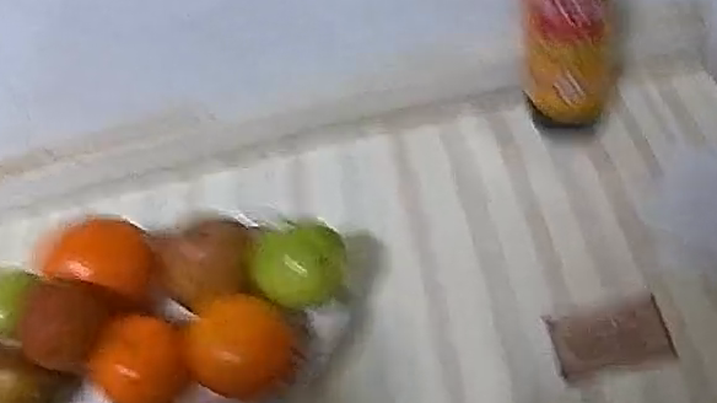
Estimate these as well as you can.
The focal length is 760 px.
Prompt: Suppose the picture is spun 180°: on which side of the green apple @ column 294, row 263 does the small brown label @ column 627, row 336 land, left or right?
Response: Left

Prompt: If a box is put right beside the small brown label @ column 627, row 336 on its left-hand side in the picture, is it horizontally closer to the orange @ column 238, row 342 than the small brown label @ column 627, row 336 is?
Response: Yes

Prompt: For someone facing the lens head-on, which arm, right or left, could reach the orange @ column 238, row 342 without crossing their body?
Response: Right

